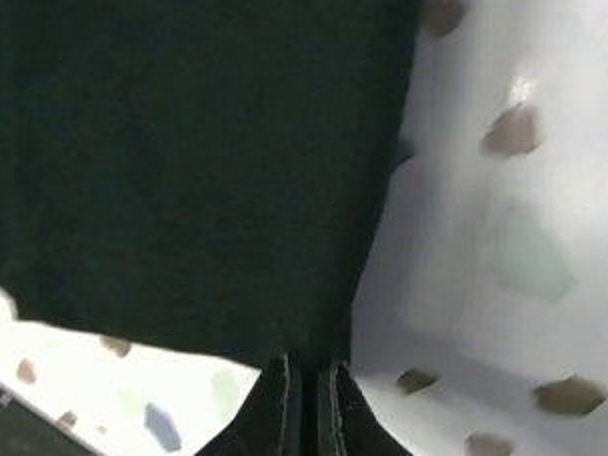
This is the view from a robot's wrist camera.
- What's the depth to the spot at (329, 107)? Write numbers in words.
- sixteen centimetres
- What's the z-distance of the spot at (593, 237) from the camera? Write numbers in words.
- thirteen centimetres
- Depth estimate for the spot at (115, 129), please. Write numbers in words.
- nineteen centimetres
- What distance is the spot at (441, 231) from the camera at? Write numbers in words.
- fifteen centimetres
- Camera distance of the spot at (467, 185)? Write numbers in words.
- fifteen centimetres
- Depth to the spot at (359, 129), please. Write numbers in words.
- fifteen centimetres
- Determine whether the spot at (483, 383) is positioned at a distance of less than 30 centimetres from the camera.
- yep
